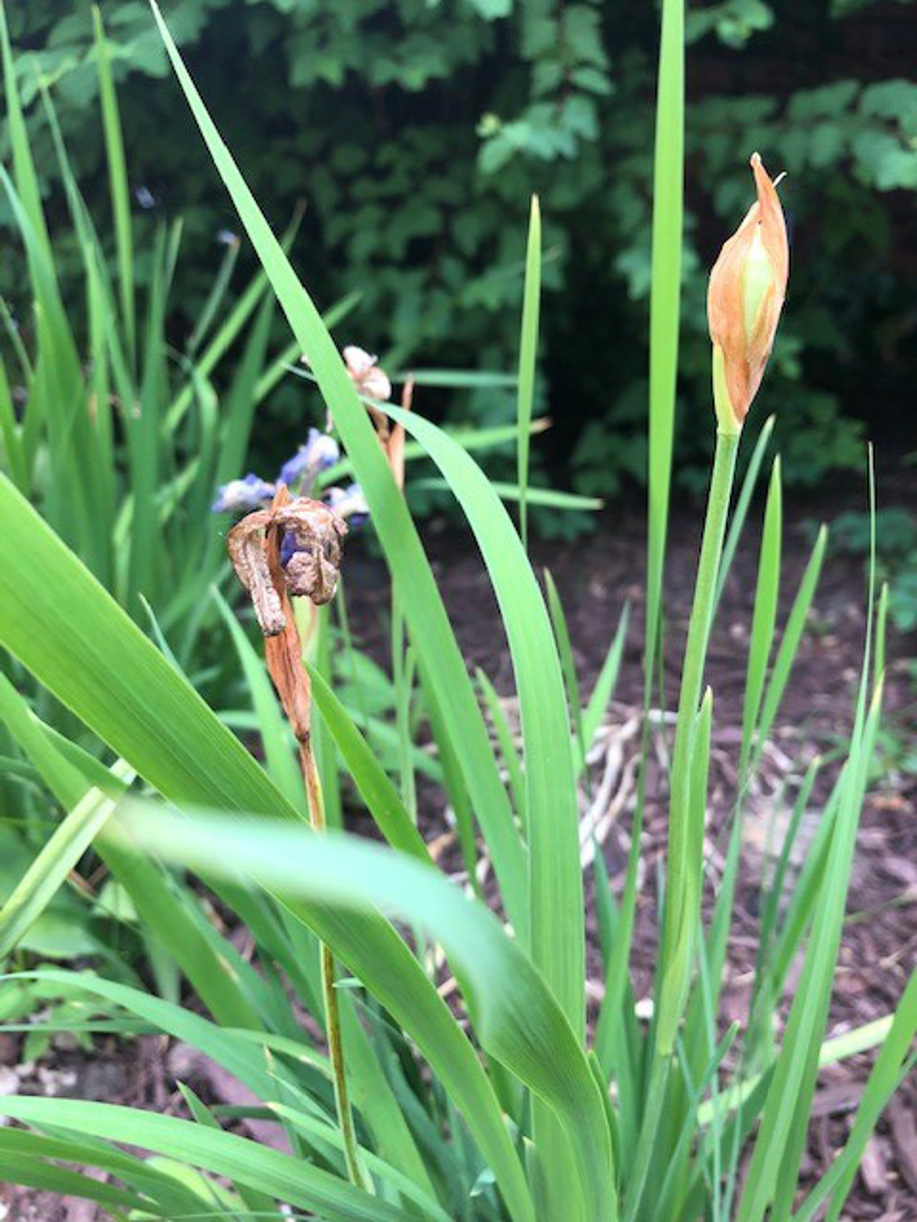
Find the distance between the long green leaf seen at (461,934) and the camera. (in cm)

33.5 cm.

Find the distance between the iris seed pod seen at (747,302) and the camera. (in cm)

44.3 cm.

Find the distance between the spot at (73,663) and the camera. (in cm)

38.1 cm.

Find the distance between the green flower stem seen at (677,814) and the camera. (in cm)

50.8 cm.

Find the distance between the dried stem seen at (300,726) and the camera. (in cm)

46.5 cm.

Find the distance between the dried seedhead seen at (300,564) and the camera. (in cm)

45.4 cm.

